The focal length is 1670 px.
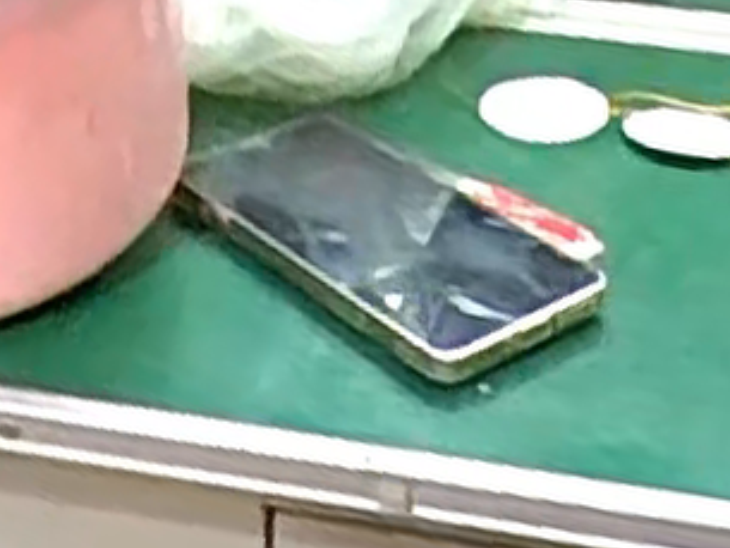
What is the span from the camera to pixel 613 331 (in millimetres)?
584

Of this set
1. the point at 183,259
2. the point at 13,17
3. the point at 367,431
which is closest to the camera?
the point at 13,17

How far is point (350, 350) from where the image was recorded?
551mm

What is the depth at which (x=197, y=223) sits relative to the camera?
62.5 centimetres

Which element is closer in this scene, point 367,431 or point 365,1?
point 367,431

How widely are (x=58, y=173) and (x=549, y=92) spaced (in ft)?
0.871

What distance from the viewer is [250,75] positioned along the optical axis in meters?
0.713

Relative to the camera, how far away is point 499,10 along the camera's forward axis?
790 millimetres

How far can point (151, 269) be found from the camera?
59.6 cm

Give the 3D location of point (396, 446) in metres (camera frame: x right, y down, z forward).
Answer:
(0.009, 0.051, 0.502)

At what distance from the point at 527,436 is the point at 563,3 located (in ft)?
1.166

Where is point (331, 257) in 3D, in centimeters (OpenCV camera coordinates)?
(-1.5, -0.8, 76.8)

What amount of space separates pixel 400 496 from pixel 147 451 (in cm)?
7.9

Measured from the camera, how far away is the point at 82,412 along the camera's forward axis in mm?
521

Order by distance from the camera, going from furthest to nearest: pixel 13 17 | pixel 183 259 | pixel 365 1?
pixel 365 1 > pixel 183 259 > pixel 13 17

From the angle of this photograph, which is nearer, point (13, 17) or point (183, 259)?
point (13, 17)

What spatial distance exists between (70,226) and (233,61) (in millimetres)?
177

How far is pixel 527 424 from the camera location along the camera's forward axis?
20.90 inches

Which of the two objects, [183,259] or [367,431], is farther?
[183,259]

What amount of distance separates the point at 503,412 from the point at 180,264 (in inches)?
5.43

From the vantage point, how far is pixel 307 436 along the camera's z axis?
507 mm

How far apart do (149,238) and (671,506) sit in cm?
22.3

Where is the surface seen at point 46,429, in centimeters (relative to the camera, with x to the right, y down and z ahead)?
(-9.8, 4.7, 52.4)
